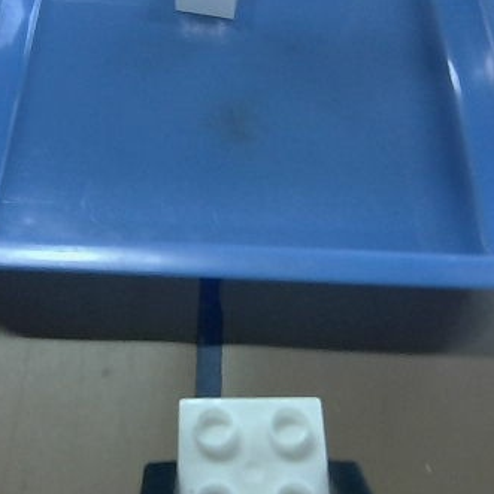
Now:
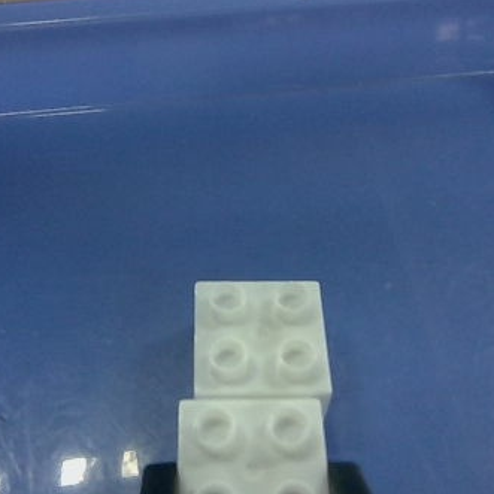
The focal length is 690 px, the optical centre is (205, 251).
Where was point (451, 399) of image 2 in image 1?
[300, 16]
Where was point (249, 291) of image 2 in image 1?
out of view
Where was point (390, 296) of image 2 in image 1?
out of view
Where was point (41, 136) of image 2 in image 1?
out of view
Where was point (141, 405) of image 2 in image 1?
out of view
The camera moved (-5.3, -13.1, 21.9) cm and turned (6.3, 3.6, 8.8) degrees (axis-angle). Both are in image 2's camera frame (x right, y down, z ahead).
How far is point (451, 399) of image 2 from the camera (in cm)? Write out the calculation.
In image 1: (300, 16)
Lens distortion: small
Without the rotation = (300, 16) rotated by (-6.3, -3.6, -8.8) degrees = (224, 91)
Shift in y = 91 - 399 = -308 px
Pixels from centre = 91 - 251 = -160 px
Depth = (focal length · move down - pixels from centre · move ahead) / shift = (690 · (-13.1) - (-160) · 21.9) / (-308) = (-9039 - (-3504)) / (-308) = -5535 / (-308) = 18.0 cm
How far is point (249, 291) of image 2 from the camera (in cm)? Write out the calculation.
In image 1: out of view, so can't triangulate
Estimated depth ≈ 17.4 cm
